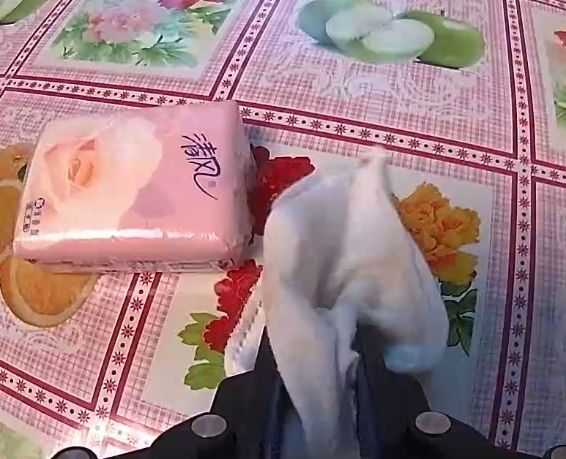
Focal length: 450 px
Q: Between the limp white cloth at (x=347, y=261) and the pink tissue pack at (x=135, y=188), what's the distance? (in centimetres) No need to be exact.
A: 7 centimetres
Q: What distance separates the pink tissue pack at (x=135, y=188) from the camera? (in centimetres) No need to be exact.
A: 13 centimetres
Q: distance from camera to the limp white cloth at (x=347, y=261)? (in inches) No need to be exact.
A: 4 inches
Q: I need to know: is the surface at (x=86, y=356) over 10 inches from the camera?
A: no
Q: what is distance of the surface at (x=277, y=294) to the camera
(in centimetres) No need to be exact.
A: 10 centimetres
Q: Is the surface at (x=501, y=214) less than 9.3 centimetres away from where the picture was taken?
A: no
